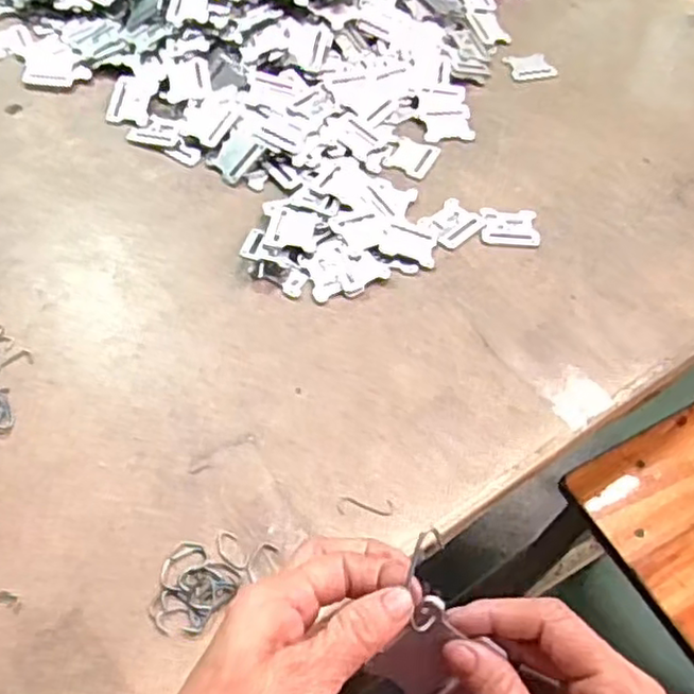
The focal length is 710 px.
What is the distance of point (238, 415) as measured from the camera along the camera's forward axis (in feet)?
1.718

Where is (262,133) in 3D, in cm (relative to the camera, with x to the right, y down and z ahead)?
(-8.0, -20.4, 67.3)

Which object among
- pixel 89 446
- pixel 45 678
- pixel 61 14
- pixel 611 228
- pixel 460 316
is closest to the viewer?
pixel 45 678

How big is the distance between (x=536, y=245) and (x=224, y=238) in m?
0.278

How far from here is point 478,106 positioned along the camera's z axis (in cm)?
73.7

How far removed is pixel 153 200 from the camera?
648 mm

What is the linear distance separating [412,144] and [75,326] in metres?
0.364

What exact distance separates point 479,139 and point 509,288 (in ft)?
0.638

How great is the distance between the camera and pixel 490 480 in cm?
50.1

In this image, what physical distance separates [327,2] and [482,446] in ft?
1.630

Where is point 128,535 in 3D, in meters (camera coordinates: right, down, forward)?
(-0.144, 0.125, 0.467)

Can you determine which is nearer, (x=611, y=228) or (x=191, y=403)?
(x=191, y=403)

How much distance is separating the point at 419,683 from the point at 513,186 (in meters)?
0.496

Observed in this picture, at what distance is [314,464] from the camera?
0.504 metres

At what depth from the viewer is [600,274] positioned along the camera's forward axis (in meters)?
0.618

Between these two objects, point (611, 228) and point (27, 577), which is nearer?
point (27, 577)

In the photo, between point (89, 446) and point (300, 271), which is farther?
point (300, 271)

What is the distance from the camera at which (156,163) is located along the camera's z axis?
67.6 centimetres

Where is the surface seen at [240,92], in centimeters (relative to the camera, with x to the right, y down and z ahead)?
(-10.6, -25.3, 70.5)

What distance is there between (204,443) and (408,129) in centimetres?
39.1

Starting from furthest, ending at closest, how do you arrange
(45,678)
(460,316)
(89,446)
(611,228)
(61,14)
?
1. (61,14)
2. (611,228)
3. (460,316)
4. (89,446)
5. (45,678)

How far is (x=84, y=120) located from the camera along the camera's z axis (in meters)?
0.709

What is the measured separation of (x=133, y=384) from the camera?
21.05 inches
